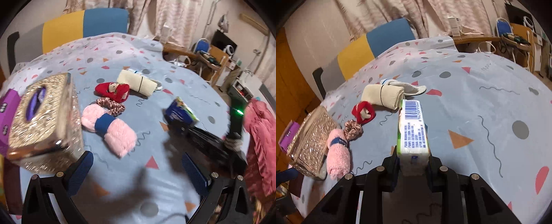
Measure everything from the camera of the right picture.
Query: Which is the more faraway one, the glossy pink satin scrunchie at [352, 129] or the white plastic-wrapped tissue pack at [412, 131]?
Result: glossy pink satin scrunchie
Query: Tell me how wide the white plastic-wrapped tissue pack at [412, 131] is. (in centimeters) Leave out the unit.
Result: 2.4
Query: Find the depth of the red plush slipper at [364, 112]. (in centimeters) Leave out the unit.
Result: 20.9
